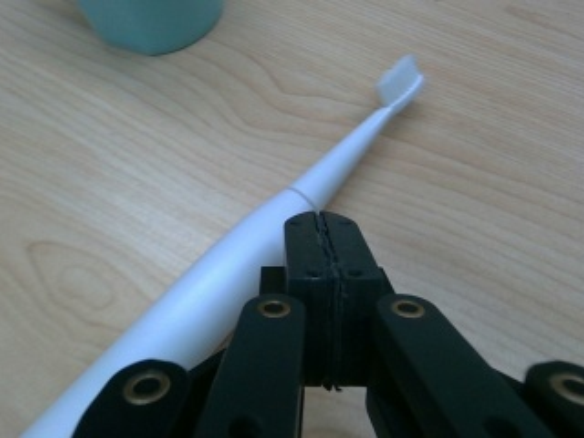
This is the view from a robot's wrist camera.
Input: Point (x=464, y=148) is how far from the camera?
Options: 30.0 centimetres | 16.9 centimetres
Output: 16.9 centimetres
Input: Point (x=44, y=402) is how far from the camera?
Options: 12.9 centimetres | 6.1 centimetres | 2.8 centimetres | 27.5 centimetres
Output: 12.9 centimetres
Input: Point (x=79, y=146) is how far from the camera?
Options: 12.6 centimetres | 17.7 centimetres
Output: 17.7 centimetres
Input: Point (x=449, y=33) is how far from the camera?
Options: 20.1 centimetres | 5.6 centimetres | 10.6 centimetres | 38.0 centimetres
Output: 20.1 centimetres
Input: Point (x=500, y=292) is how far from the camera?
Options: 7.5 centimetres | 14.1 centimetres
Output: 14.1 centimetres
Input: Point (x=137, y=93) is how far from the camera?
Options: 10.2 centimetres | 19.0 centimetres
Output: 19.0 centimetres
